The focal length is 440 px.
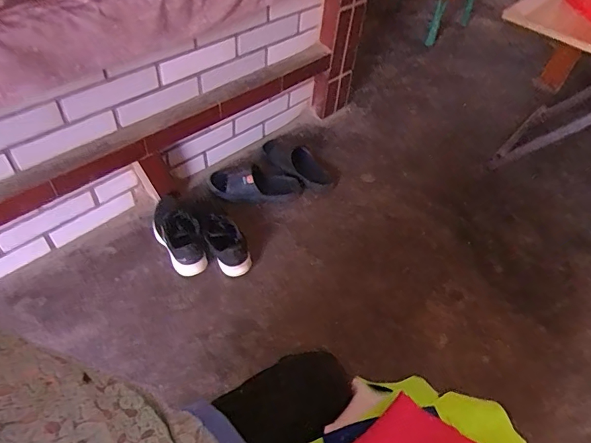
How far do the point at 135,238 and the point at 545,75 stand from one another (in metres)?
1.66

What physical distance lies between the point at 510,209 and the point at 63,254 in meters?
1.33

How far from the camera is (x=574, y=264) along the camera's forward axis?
1293mm

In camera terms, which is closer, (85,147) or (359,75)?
(85,147)

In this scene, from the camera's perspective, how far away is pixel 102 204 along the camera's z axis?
1.19m

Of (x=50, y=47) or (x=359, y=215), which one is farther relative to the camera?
(x=359, y=215)

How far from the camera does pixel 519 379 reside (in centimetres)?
106.9

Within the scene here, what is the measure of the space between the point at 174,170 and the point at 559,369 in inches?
45.10

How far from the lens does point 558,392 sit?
1.05 m

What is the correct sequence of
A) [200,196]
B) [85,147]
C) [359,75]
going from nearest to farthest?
1. [85,147]
2. [200,196]
3. [359,75]

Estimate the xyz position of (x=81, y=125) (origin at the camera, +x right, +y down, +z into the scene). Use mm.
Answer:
(-485, -219, 1007)

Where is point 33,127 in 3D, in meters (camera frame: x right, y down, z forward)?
(-0.556, -0.200, 0.942)

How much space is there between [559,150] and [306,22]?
35.85 inches

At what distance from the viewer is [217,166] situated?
1381mm

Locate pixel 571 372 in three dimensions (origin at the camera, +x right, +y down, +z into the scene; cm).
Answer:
(67.1, 36.8, 108.0)

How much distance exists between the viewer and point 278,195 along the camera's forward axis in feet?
4.38

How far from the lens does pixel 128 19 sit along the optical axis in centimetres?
87.5

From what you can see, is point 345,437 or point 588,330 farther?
point 588,330

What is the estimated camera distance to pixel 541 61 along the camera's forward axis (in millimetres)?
1989

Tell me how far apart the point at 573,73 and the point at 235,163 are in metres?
1.37

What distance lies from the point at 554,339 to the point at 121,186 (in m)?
1.19

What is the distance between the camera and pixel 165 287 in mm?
1131

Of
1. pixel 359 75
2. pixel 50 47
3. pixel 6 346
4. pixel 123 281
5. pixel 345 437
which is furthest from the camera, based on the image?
pixel 359 75
